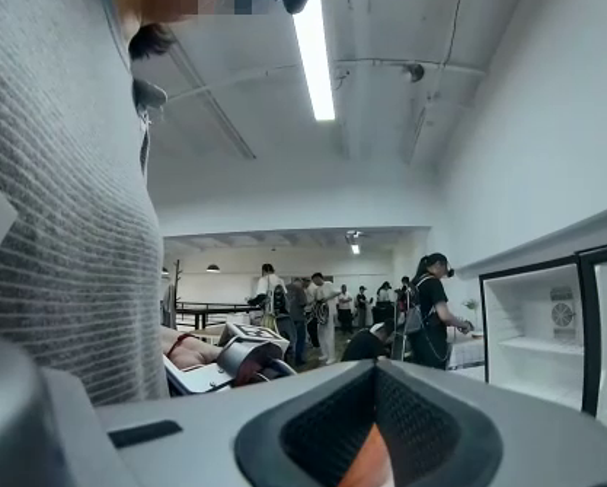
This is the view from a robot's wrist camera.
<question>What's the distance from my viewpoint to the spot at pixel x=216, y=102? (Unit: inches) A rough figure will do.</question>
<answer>Approximately 100 in</answer>
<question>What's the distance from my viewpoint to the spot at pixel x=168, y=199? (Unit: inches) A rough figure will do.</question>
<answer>Approximately 149 in</answer>
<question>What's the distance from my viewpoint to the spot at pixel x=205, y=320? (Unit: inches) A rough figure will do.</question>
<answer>Approximately 135 in</answer>
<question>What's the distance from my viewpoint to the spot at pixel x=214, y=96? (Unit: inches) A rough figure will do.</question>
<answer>Approximately 97 in</answer>
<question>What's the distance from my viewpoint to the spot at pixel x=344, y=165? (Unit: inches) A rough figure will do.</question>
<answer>Approximately 125 in</answer>
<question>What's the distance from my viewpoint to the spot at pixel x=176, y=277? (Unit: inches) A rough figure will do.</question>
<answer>Approximately 131 in</answer>
